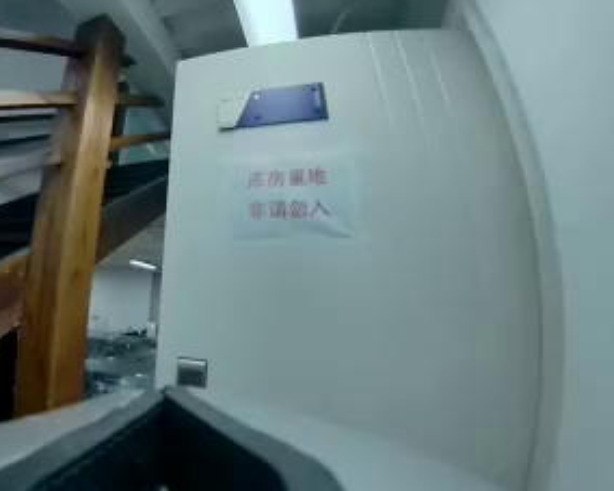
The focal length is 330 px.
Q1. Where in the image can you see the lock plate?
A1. (189,375)

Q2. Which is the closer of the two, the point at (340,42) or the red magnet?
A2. Not in the image

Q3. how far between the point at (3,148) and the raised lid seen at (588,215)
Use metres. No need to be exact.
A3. Raised lid not visible

